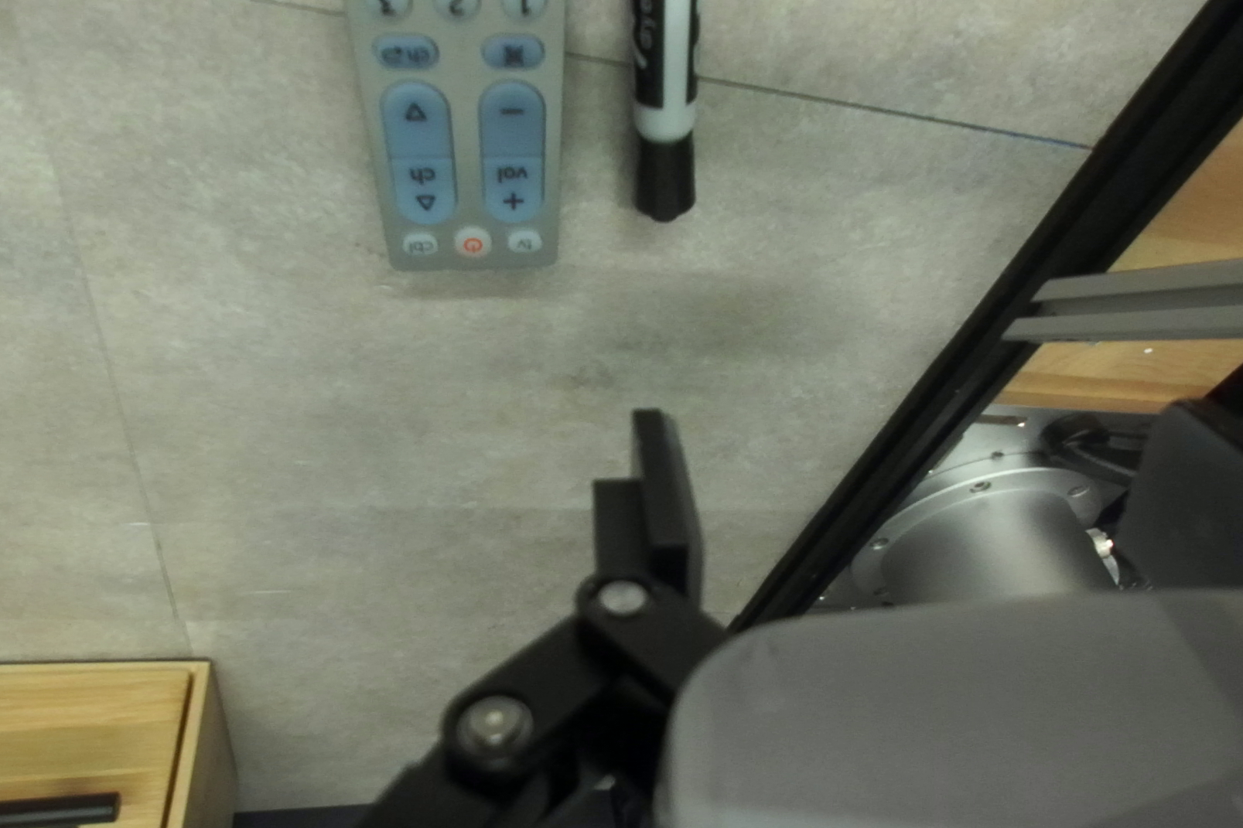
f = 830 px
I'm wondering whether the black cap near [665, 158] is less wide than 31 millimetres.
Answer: yes
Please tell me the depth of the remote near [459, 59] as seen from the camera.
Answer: 186 millimetres, roughly.
